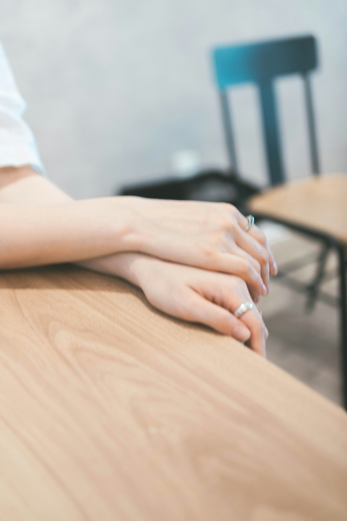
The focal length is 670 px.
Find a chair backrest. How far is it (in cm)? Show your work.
Location: (264, 76)
Opposite edges: (263, 42), (277, 184)
Apparent span = √((277 - 263)² + (184 - 42)²) = 143 px
Actual span ≈ 40.0 cm
Distance from the camera = focal length × actual span / apparent span = 670 × 40.0 / 143 = 187.4 cm
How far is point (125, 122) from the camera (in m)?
2.26
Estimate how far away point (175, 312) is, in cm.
79.1
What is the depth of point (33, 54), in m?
2.01
